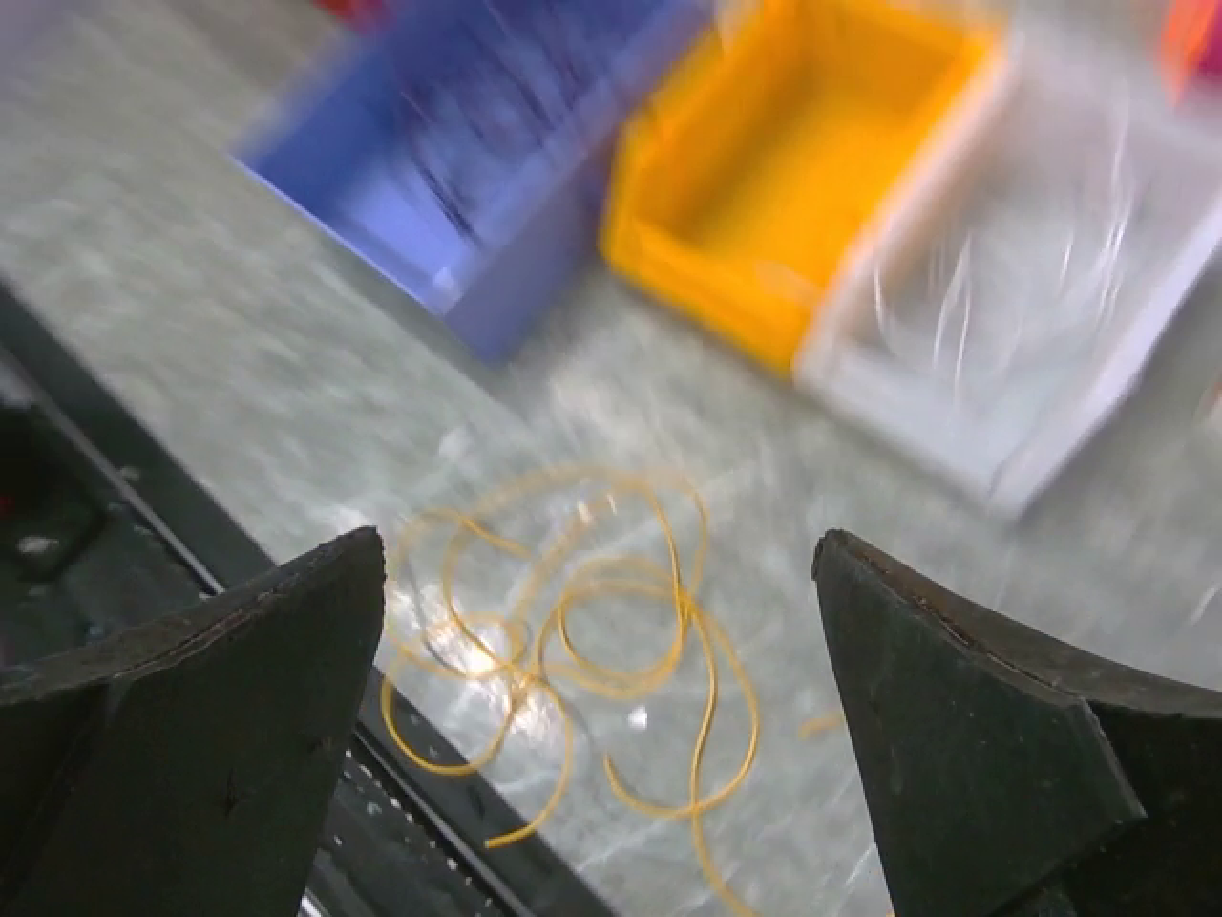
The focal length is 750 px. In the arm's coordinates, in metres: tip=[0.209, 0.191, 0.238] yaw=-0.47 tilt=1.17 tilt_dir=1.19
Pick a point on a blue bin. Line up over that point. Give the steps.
Blue bin: pixel (447, 148)
Spot straight below the gripper: (718, 626)
Offset right in the picture ~ -0.164 m
Offset up in the picture ~ 0.299 m
Picture right, in the arm's axes = (cos(yaw), sin(yaw)) = (cos(-0.47), sin(-0.47)) = (0.892, -0.453)
Picture up, in the arm's axes = (-sin(yaw), cos(yaw)) = (0.453, 0.892)
Move = offset right * picture right + offset up * picture up = -0.164 * (0.892, -0.453) + 0.299 * (0.453, 0.892) = (-0.011, 0.341) m
Target = tip + move = (0.209, 0.191) + (-0.011, 0.341) = (0.198, 0.532) m
Length of the move = sqrt((-0.011)**2 + 0.341**2) = 0.341 m
Already lined up (within 0.02 m)? 0.341 >= 0.02, so no
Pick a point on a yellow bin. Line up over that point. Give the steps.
Yellow bin: pixel (795, 148)
Spot straight below the gripper: (718, 626)
Offset right in the picture ~ 0.052 m
Offset up in the picture ~ 0.272 m
Picture right, in the arm's axes = (cos(yaw), sin(yaw)) = (cos(-0.47), sin(-0.47)) = (0.892, -0.453)
Picture up, in the arm's axes = (-sin(yaw), cos(yaw)) = (0.453, 0.892)
Move = offset right * picture right + offset up * picture up = 0.052 * (0.892, -0.453) + 0.272 * (0.453, 0.892) = (0.170, 0.219) m
Target = tip + move = (0.209, 0.191) + (0.170, 0.219) = (0.379, 0.410) m
Length of the move = sqrt(0.170**2 + 0.219**2) = 0.277 m
Already lined up (within 0.02 m)? 0.277 >= 0.02, so no
